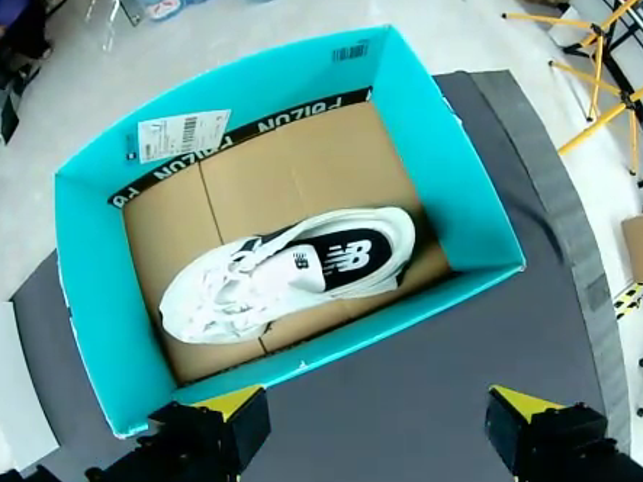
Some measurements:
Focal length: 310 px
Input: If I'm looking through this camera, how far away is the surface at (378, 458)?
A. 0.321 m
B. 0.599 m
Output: A
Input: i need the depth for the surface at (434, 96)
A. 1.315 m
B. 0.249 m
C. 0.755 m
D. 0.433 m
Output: B
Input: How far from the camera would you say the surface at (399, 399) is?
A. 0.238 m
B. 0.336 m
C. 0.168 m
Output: B
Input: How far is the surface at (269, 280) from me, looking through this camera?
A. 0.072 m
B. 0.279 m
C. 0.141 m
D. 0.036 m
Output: B
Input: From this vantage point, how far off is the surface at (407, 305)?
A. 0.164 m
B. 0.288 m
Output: B
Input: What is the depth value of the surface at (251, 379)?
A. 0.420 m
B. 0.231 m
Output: B
